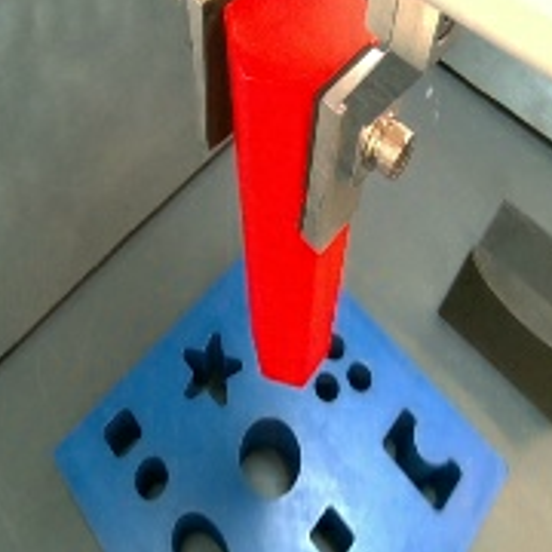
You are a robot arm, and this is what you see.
> How far is the spot at (351, 111) from me, looking through this camera?
[A] 23.9 centimeters
[B] 11.6 centimeters
[C] 49.0 centimeters
[D] 100.5 centimeters
[B]
> How far is the spot at (341, 32) from me, looking through this camera?
[A] 13.2 centimeters
[B] 30.2 centimeters
[C] 20.0 centimeters
[D] 8.7 centimeters
[A]
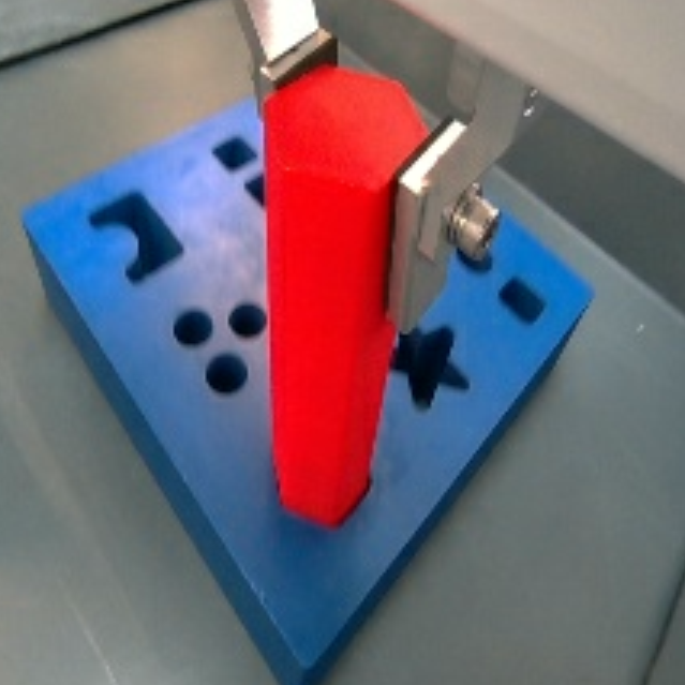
> How far is the spot at (101, 487) from me, looking through this camera?
[A] 35.7 centimeters
[B] 24.6 centimeters
[C] 51.8 centimeters
[D] 75.2 centimeters
[B]
> How far is the spot at (477, 316) from me, looking through this camera?
[A] 27.1 centimeters
[B] 14.3 centimeters
[C] 7.6 centimeters
[D] 51.3 centimeters
[A]
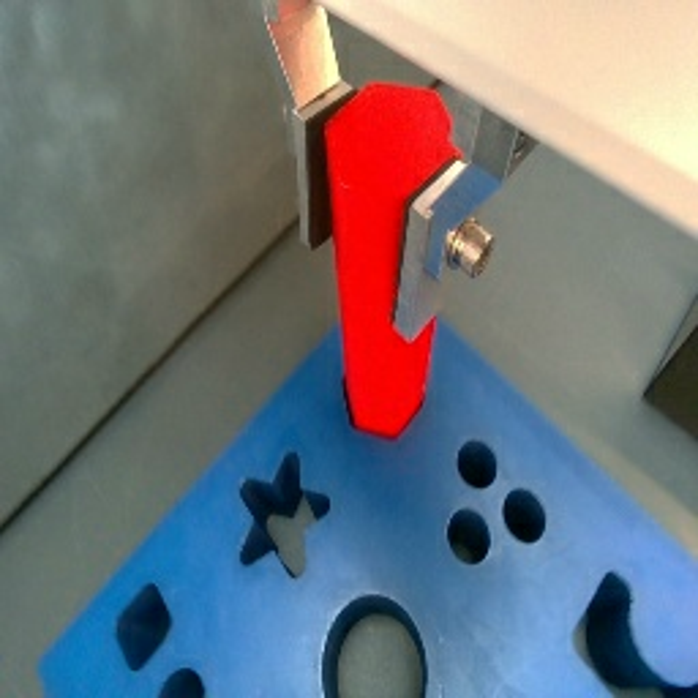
> How far is the spot at (151, 154) from me, looking through this camera?
[A] 16.2 centimeters
[B] 54.3 centimeters
[C] 29.7 centimeters
[C]
> How far is the spot at (538, 287) from me, looking through this camera?
[A] 30.0 centimeters
[B] 61.5 centimeters
[C] 125.8 centimeters
[D] 257.3 centimeters
[A]
